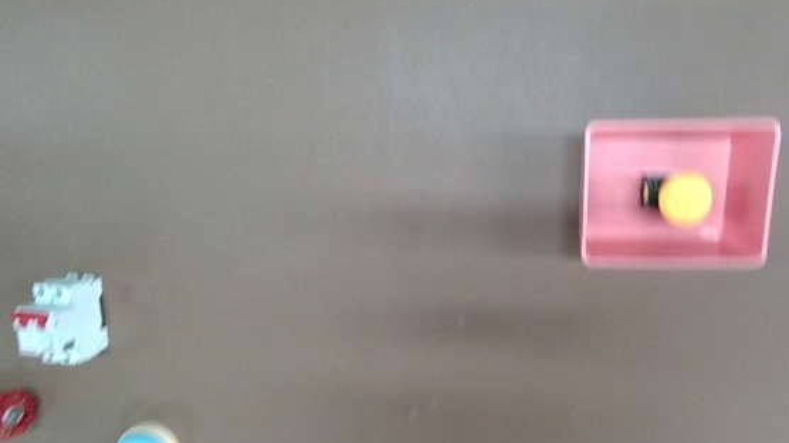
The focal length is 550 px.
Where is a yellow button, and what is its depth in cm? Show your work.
Pixel: (686, 193)
Edge pixels: (685, 172), (685, 226)
Size in pixels = 226 - 172 = 54 px
Real size ≈ 4.0 cm
Depth = focal length × real size / size in pixels = 550 × 4.0 / 54 = 40.7 cm
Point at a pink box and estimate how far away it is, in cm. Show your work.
Pixel: (732, 151)
Edge pixels: (582, 193), (772, 193)
Size in pixels = 772 - 582 = 190 px
Real size ≈ 15.1 cm
Depth = focal length × real size / size in pixels = 550 × 15.1 / 190 = 43.7 cm
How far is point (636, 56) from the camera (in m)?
0.468
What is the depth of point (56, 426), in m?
0.597
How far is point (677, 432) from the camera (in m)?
0.546
